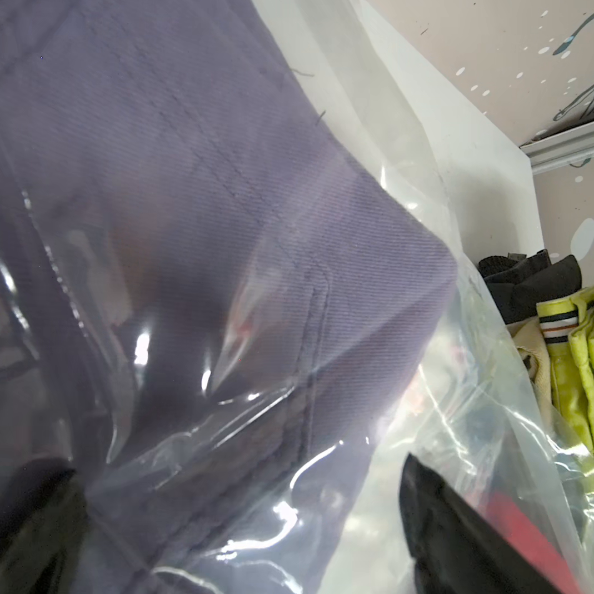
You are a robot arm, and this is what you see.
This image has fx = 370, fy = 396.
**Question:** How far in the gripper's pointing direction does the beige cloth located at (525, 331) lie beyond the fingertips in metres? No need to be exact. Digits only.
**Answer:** 0.18

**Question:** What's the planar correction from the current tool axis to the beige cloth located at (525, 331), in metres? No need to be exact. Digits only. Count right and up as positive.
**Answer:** (0.22, -0.08)

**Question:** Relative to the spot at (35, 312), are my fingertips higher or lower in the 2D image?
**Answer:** lower

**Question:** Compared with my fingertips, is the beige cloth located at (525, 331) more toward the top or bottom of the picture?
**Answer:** top

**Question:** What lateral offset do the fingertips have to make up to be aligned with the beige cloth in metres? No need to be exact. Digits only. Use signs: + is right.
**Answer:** 0.22

